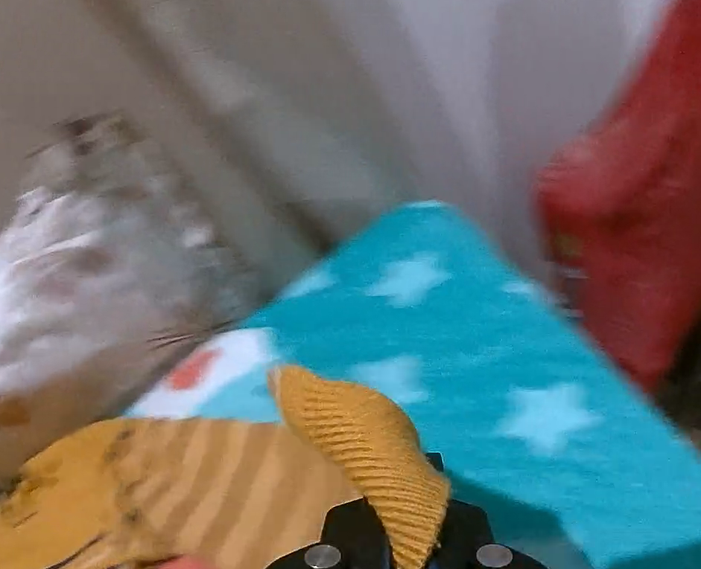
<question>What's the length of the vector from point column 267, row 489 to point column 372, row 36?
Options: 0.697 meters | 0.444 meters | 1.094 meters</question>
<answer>0.444 meters</answer>
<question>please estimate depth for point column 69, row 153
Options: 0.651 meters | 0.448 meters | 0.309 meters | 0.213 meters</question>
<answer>0.309 meters</answer>
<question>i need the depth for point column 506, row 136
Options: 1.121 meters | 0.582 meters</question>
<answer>0.582 meters</answer>
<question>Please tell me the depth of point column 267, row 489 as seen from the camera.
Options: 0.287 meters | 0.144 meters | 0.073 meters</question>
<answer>0.287 meters</answer>
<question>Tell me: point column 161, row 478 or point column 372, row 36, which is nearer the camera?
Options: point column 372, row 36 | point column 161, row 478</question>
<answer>point column 161, row 478</answer>
